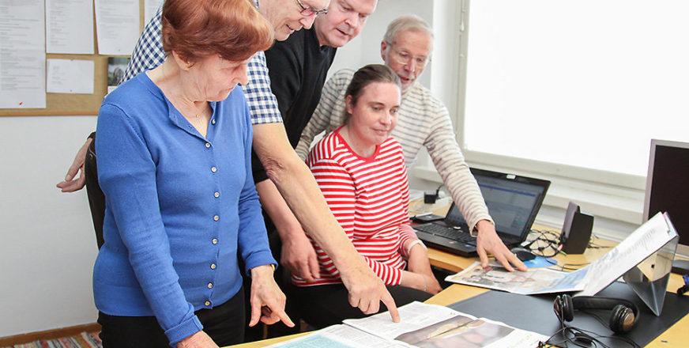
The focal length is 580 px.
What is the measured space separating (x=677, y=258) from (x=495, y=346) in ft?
3.97

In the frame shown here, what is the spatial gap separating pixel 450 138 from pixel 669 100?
38.6 inches

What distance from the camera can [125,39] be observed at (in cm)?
293

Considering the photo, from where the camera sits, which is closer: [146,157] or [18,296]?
[146,157]

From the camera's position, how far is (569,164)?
9.21 ft

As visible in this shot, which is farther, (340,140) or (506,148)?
(506,148)

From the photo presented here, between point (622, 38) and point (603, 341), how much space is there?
68.9 inches

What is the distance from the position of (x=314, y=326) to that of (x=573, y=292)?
79cm

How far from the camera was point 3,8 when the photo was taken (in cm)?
268

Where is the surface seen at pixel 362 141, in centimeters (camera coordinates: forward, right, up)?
(197, 6, 11)

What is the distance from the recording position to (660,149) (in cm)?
190

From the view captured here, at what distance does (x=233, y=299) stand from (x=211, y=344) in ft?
0.83

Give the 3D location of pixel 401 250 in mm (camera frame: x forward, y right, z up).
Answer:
(2031, 202, -269)

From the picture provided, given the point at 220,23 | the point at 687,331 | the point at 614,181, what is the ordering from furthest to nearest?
the point at 614,181
the point at 687,331
the point at 220,23

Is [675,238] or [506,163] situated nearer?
[675,238]

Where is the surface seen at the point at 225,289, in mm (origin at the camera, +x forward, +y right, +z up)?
(1317, -272, -263)

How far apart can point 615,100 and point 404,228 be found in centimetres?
127

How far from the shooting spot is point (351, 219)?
1.84 m

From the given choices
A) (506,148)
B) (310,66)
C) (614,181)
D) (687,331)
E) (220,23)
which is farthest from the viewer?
(506,148)

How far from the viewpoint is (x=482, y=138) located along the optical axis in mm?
3254

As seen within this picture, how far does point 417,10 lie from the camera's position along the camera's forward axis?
3281mm

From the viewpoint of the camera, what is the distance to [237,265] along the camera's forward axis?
136 cm

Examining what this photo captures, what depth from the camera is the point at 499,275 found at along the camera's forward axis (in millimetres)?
1780
